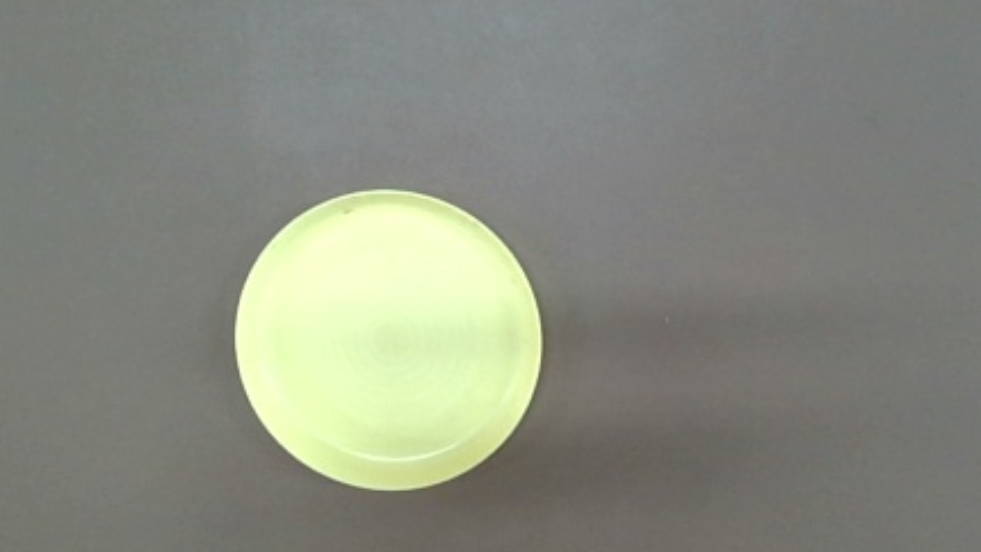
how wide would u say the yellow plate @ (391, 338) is roughly 18.8 centimetres
